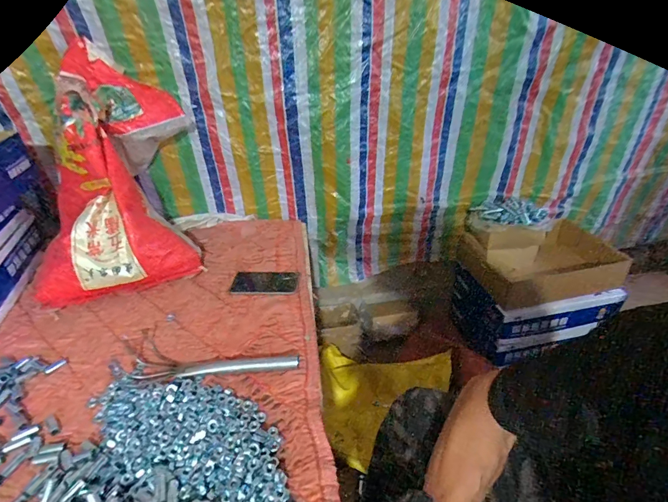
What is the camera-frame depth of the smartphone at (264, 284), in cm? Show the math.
Opposite edges: (231, 283), (298, 283)
True span across the view ≈ 15.8 cm
Apparent span = 298 - 231 = 67 px
Focal length ≈ 360 px
Distance from the camera = focal length · true span / apparent span = 360 · 15.8 / 67 = 84.9 cm
